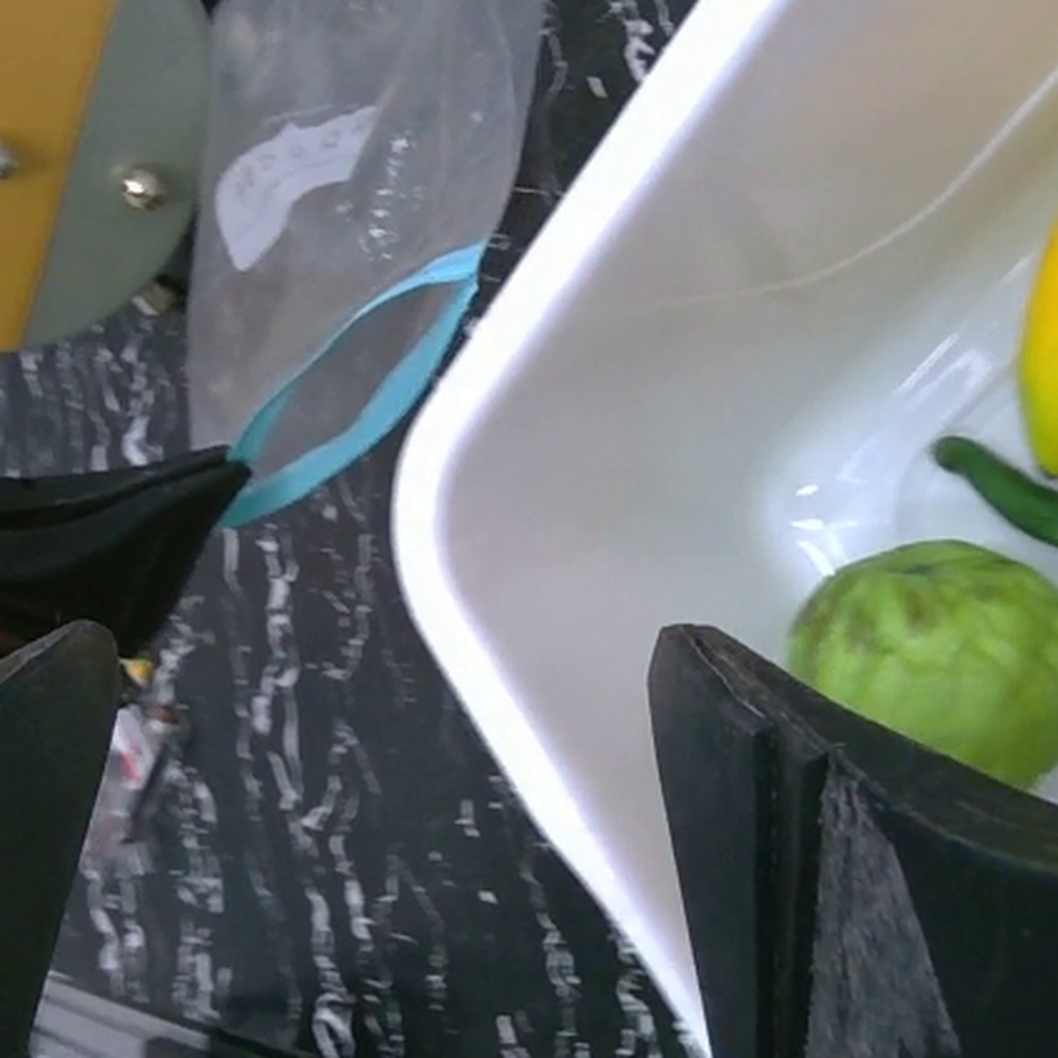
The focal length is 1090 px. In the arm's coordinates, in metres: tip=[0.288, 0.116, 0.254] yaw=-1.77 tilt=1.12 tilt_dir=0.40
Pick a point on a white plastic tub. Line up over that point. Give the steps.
White plastic tub: pixel (752, 325)
Spot straight below the gripper: (947, 563)
Offset right in the image ≈ -0.042 m
Offset up in the image ≈ 0.062 m
Image right, in the arm's axes = (cos(yaw), sin(yaw)) = (cos(-1.77), sin(-1.77)) = (-0.198, -0.980)
Image up, in the arm's axes = (-sin(yaw), cos(yaw)) = (0.980, -0.198)
Move = offset right * image right + offset up * image up = -0.042 * (-0.198, -0.980) + 0.062 * (0.980, -0.198) = (0.069, 0.029) m
Target = tip + move = (0.288, 0.116) + (0.069, 0.029) = (0.357, 0.145) m
Distance to move = sqrt(0.069^2 + 0.029^2) = 0.075 m
Lined up before the move (within 0.02 m)? 0.075 >= 0.02, so no
